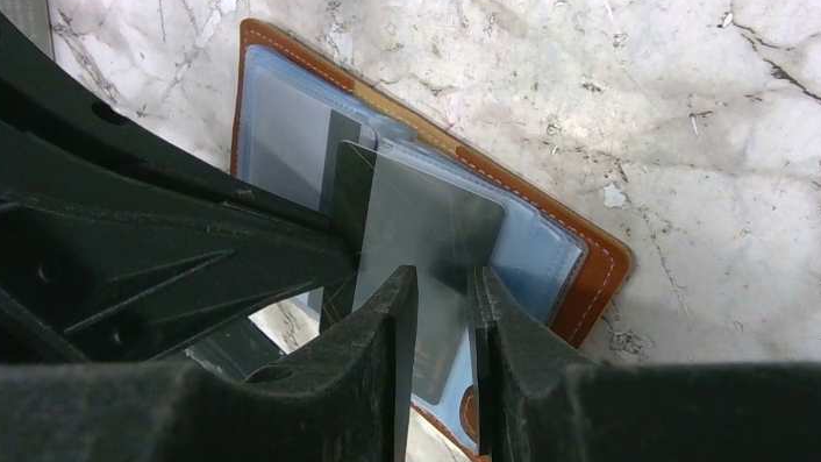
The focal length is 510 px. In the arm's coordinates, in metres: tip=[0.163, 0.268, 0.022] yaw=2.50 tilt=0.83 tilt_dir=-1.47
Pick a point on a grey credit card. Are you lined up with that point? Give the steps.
Grey credit card: pixel (428, 225)
Going straight down, the gripper lands at: (454, 270)
Offset right in the picture ≈ -0.009 m
Offset up in the picture ≈ 0.013 m
Picture right, in the arm's axes = (cos(yaw), sin(yaw)) = (cos(2.50), sin(2.50)) = (-0.801, 0.598)
Picture up, in the arm's axes = (-sin(yaw), cos(yaw)) = (-0.598, -0.801)
Move = offset right * picture right + offset up * picture up = -0.009 * (-0.801, 0.598) + 0.013 * (-0.598, -0.801) = (-0.001, -0.016) m
Target = tip + move = (0.163, 0.268) + (-0.001, -0.016) = (0.162, 0.252) m
Length of the move = sqrt((-0.001)^2 + (-0.016)^2) = 0.016 m
Lined up (within 0.02 m)? 0.016 < 0.02, so yes
